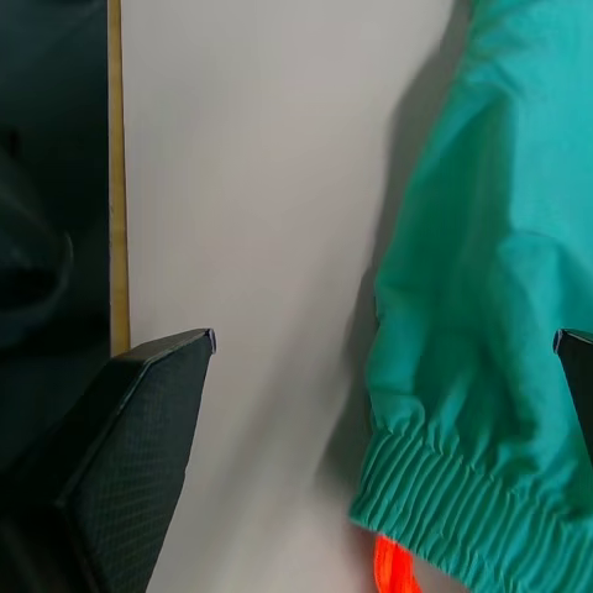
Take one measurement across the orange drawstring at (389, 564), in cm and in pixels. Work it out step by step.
True span: about 1.0 cm
Edges: (373, 564), (413, 564)
Apparent span = 413 - 373 = 40 px
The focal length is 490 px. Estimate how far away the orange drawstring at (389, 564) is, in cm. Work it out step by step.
Distance = focal length * true span / apparent span = 490 * 1.0 / 40 = 12.2 cm
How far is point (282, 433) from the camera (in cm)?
13.7
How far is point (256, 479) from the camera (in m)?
0.131
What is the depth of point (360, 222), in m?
0.170
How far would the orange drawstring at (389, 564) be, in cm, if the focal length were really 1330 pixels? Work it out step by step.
Distance = focal length * true span / apparent span = 1330 * 1.0 / 40 = 33.2 cm
